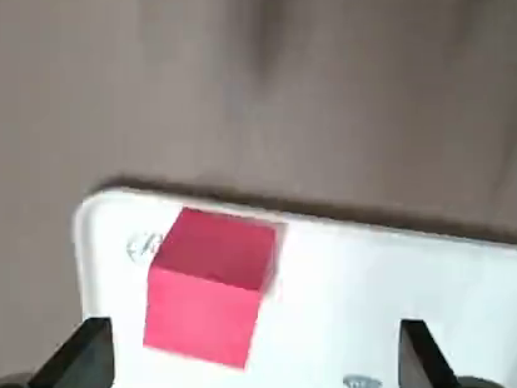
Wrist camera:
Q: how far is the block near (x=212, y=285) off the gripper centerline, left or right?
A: 3.3 centimetres left
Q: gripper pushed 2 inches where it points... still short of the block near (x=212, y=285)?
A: Yes
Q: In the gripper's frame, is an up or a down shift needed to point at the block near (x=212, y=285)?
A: Down
